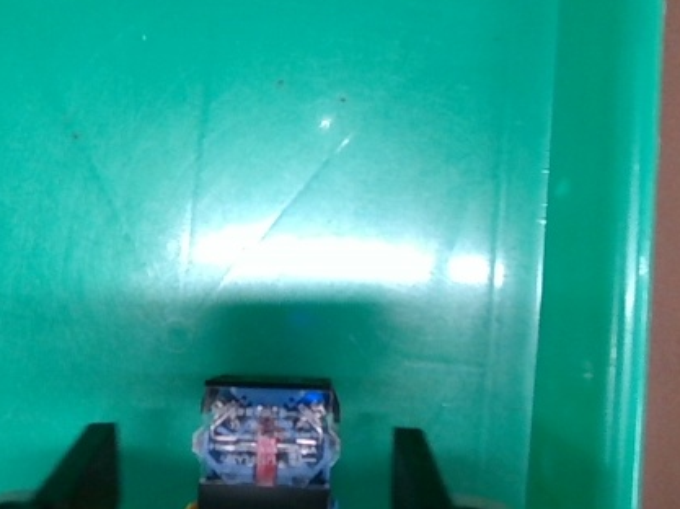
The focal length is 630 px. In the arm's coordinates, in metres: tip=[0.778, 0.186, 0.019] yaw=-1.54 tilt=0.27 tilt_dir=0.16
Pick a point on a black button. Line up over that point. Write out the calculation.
Black button: pixel (264, 462)
Going straight down, the gripper lands at: (259, 456)
Error right in the picture ≈ 0.002 m
Error up in the picture ≈ 0.000 m
Picture right, in the arm's axes = (cos(yaw), sin(yaw)) = (cos(-1.54), sin(-1.54)) = (0.031, -1.000)
Picture up, in the arm's axes = (-sin(yaw), cos(yaw)) = (1.000, 0.031)
Move = error right × picture right + error up × picture up = 0.002 × (0.031, -1.000) + 0.000 × (1.000, 0.031) = (0.000, -0.002) m
Goal = tip + move = (0.778, 0.186) + (0.000, -0.002) = (0.778, 0.184) m
Distance to move = √(0.000² + (-0.002)²) = 0.002 m
Lined up before the move (within 0.02 m)? 0.002 < 0.02, so yes
